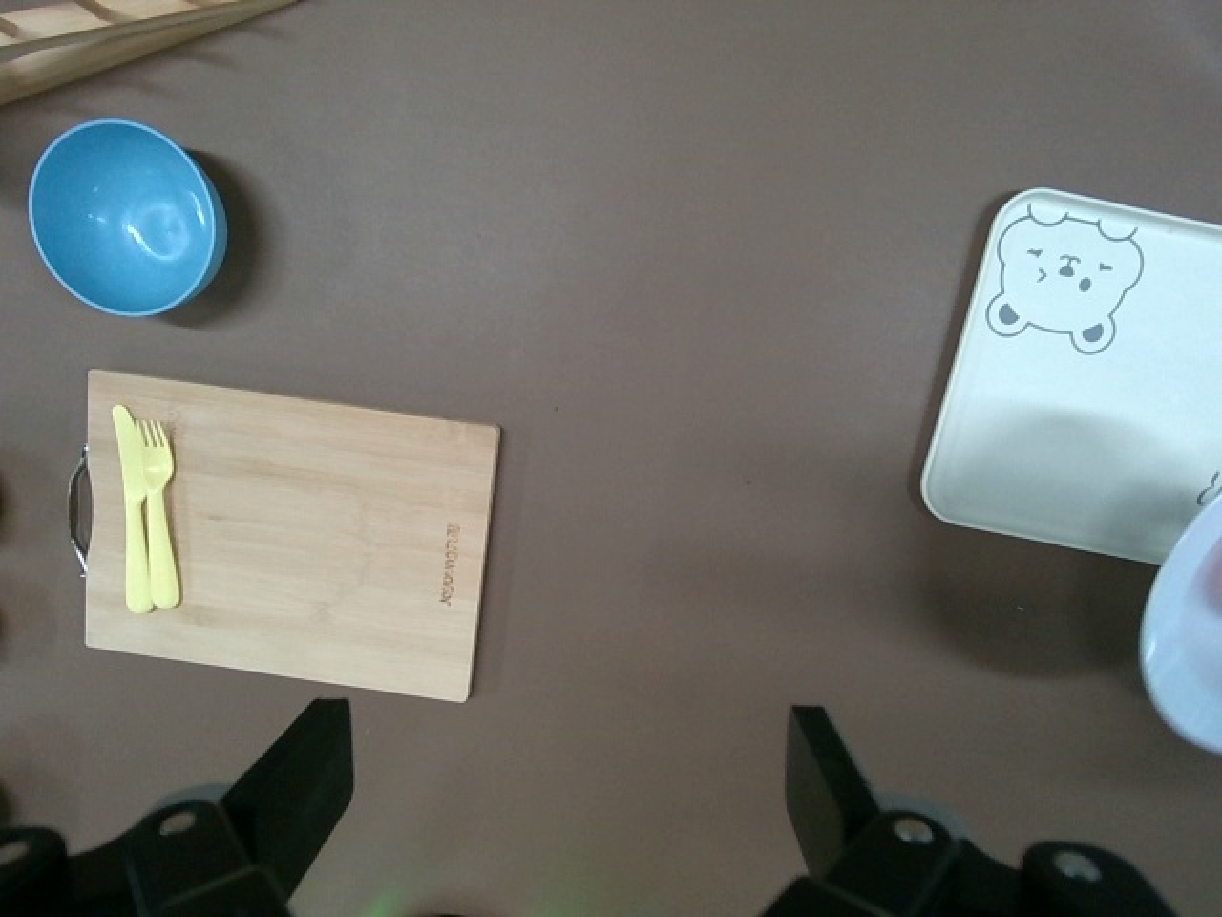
Input: check: width of the wooden cutting board @ (287,535) < 44 cm?
Output: Yes.
